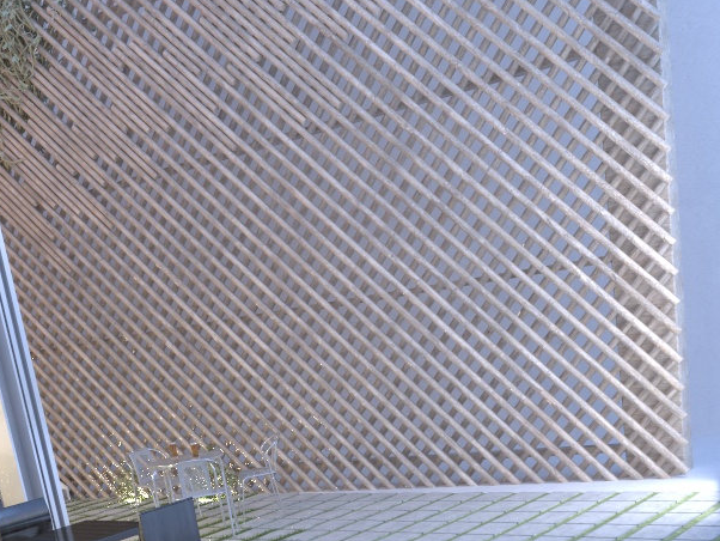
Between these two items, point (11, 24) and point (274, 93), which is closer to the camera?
point (274, 93)

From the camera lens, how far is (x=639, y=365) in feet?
13.7

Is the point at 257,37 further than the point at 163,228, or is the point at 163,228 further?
the point at 163,228

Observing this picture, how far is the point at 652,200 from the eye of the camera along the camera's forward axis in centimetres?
408

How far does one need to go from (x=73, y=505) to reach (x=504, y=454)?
8.88 feet

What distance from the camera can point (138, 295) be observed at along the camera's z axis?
5550 millimetres

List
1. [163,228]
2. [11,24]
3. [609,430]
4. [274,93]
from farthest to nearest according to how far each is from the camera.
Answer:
1. [11,24]
2. [163,228]
3. [274,93]
4. [609,430]

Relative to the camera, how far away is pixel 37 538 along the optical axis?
9.70ft

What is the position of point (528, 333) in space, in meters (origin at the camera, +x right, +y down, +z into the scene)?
(0.72, 0.27, 4.36)

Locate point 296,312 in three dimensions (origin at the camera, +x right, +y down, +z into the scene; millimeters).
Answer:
(-314, 213, 5029)

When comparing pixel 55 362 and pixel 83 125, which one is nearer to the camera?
pixel 83 125

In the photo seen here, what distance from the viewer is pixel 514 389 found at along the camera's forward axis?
14.4 feet

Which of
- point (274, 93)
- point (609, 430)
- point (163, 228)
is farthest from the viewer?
point (163, 228)

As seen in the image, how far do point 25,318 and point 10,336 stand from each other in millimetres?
2668

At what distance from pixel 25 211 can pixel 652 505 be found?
3982mm

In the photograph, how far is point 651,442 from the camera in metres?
4.08

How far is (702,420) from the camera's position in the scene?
498 cm

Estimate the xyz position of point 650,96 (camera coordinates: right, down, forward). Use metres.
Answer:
(1.10, -0.62, 4.15)

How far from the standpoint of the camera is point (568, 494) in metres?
3.96

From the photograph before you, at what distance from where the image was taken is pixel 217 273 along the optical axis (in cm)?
705

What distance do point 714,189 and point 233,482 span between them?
9.00 ft

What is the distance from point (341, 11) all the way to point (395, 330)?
228 cm

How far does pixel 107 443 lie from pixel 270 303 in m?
1.52
